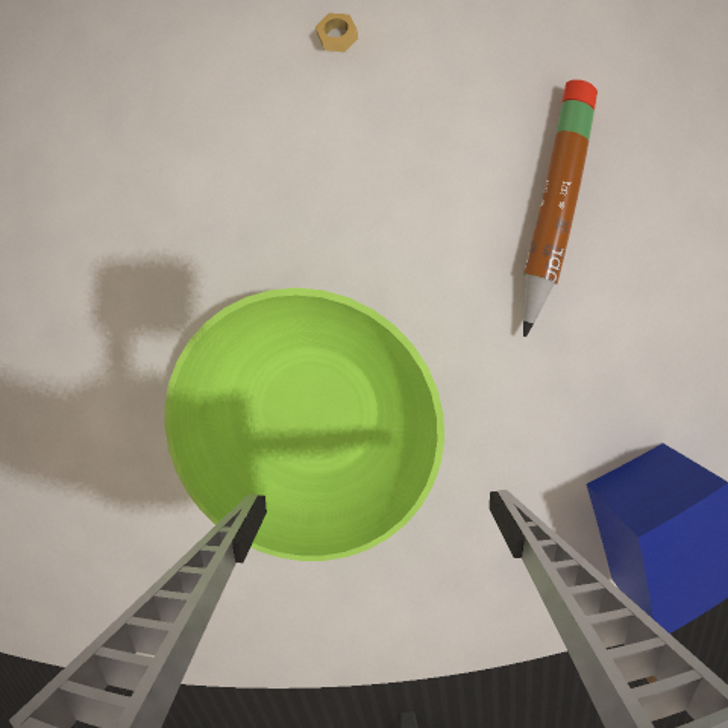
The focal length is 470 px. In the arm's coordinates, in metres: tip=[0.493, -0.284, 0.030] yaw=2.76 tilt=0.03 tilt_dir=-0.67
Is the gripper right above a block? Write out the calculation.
Block: at (668, 534)
Where the gripper would land: (381, 429)
Gap right in the picture ≈ 0.132 m
Gap up in the picture ≈ -0.040 m
Picture right, in the arm's axes = (cos(yaw), sin(yaw)) = (cos(2.76), sin(2.76)) = (-0.928, 0.372)
Picture up, in the arm's axes = (-sin(yaw), cos(yaw)) = (-0.372, -0.928)
Move = gap right × picture right + gap up × picture up = 0.132 × (-0.928, 0.372) + (-0.040) × (-0.372, -0.928) = (-0.108, 0.086) m
Target = tip + move = (0.493, -0.284) + (-0.108, 0.086) = (0.385, -0.198) m
Distance to move = √((-0.108)² + 0.086²) = 0.138 m
Lined up (within 0.02 m)? 0.138 ≥ 0.02, so no
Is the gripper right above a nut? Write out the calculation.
Nut: at (337, 23)
Where the gripper would land: (381, 429)
Gap right in the picture ≈ -0.019 m
Gap up in the picture ≈ 0.216 m
Picture right, in the arm's axes = (cos(yaw), sin(yaw)) = (cos(2.76), sin(2.76)) = (-0.928, 0.372)
Picture up, in the arm's axes = (-sin(yaw), cos(yaw)) = (-0.372, -0.928)
Move = gap right × picture right + gap up × picture up = -0.019 × (-0.928, 0.372) + 0.216 × (-0.372, -0.928) = (-0.063, -0.208) m
Target = tip + move = (0.493, -0.284) + (-0.063, -0.208) = (0.430, -0.492) m
Distance to move = √((-0.063)² + (-0.208)²) = 0.217 m
Lined up (within 0.02 m)? 0.217 ≥ 0.02, so no
